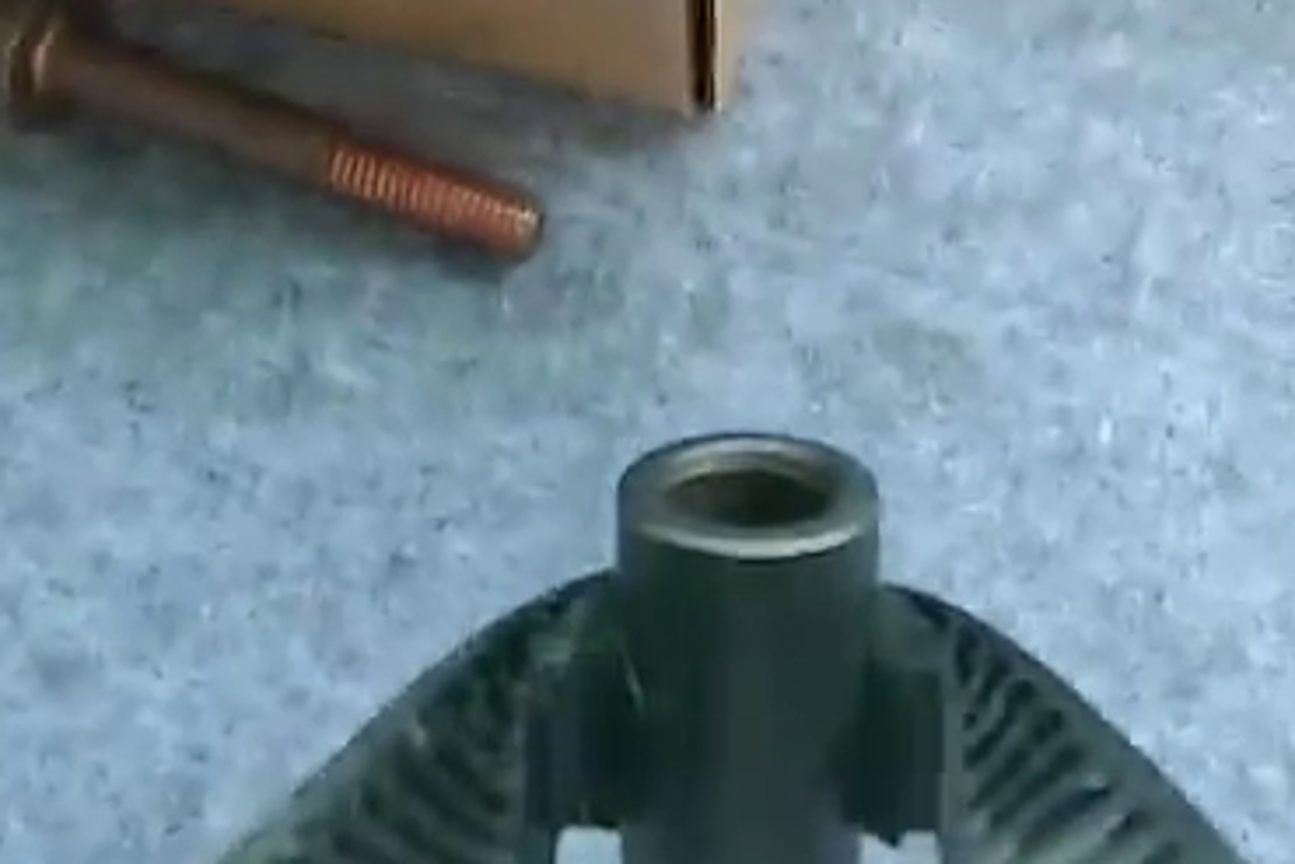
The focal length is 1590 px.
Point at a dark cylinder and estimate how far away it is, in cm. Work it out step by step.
Position in the image: (747, 533)
Edges: (635, 701), (855, 701)
Size in the image = 855 − 635 = 220 px
Actual size ≈ 1.5 cm
Distance from the camera = focal length × actual size ÷ size in the image = 1590 × 1.5 ÷ 220 = 10.8 cm
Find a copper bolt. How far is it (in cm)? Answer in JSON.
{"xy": [47, 54], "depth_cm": 20.4}
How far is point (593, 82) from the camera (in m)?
0.21
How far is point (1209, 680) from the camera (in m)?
0.19
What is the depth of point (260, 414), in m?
0.19
